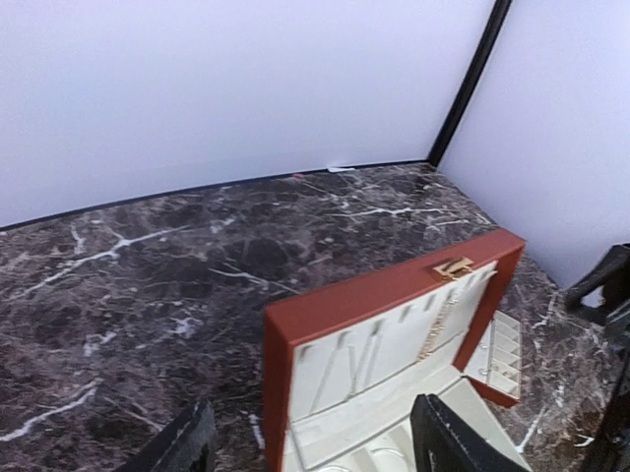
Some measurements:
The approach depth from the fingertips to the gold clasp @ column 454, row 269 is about 10 cm.
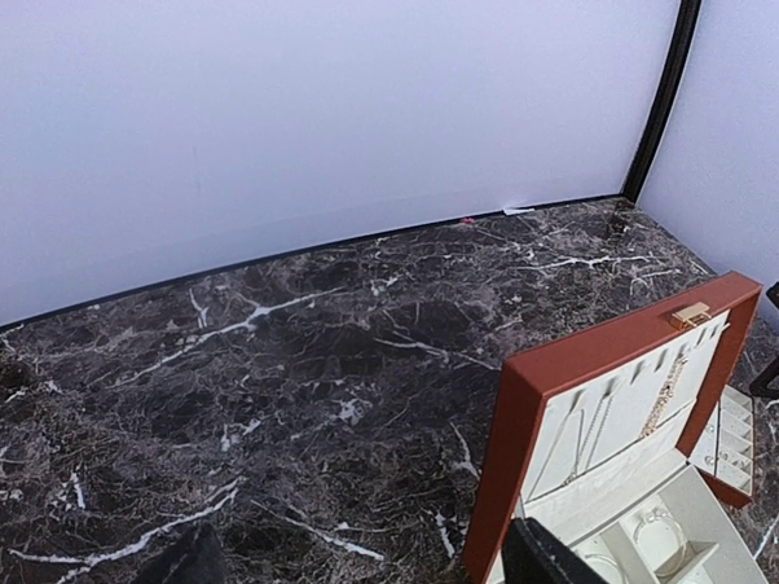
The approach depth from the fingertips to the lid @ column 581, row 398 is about 10 cm.
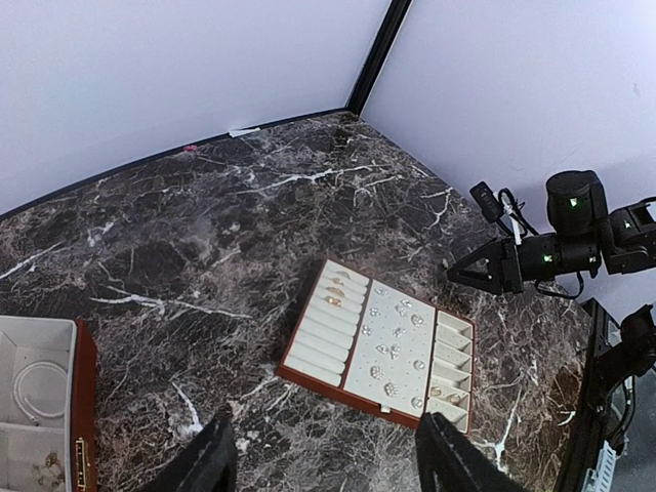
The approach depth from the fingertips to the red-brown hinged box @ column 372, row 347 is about 21 cm.
